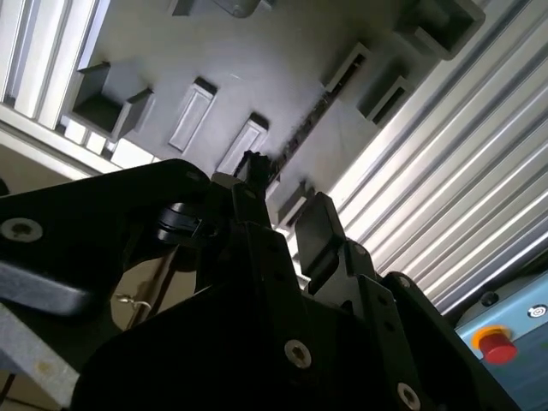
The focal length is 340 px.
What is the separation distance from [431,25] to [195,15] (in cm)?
15.7

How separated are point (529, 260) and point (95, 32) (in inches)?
17.04

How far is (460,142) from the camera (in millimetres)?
275

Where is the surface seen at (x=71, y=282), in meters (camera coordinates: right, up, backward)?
(-0.037, -0.014, -0.062)

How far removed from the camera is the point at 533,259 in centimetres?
33.7

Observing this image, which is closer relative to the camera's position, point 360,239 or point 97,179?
point 97,179

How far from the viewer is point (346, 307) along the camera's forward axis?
3.75 inches

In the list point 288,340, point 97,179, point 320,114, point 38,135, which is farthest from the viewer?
point 38,135

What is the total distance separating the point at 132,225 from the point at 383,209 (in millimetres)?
261

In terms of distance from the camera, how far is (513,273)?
1.122 feet

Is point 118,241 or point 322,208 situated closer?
point 118,241

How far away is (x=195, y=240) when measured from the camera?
0.101 m

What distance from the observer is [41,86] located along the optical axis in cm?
26.0

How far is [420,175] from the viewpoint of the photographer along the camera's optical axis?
0.953 feet

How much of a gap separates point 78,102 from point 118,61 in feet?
0.140

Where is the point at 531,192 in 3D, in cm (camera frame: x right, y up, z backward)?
(22.8, 1.1, -29.6)

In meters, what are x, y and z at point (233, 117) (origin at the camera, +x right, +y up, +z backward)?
(-0.031, 0.067, -0.260)

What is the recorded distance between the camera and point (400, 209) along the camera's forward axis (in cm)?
30.8

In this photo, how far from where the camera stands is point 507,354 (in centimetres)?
31.3

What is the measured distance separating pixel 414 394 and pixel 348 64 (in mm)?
204

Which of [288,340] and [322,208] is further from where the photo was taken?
[322,208]

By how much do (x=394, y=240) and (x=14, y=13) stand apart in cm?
35.3

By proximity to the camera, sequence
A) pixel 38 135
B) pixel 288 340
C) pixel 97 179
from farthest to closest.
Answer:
pixel 38 135, pixel 97 179, pixel 288 340
